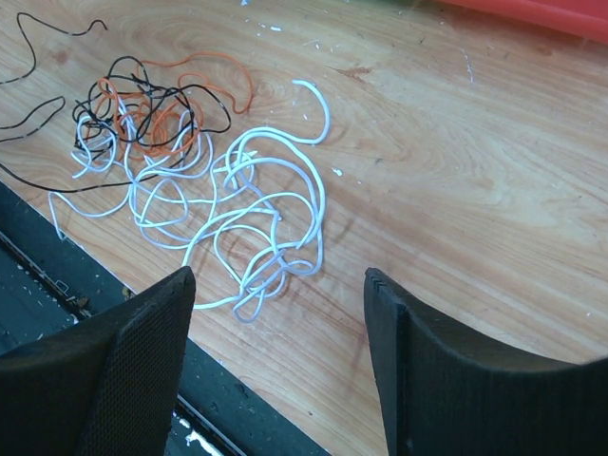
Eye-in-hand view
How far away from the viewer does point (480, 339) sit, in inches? 3.3 inches
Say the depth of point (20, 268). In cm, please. 30.3 centimeters
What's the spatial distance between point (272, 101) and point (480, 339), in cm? 23.4 centimeters
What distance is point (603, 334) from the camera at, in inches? 7.8 inches
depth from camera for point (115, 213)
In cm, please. 29.2 centimeters
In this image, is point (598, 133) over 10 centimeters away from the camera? Yes
